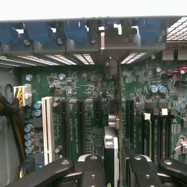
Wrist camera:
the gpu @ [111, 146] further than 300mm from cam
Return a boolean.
false

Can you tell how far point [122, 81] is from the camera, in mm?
214mm

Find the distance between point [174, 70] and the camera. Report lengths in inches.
8.2in

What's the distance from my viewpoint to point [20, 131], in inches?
8.5in

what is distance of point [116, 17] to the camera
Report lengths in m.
0.064m

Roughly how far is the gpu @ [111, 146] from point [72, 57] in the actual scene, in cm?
7.9cm

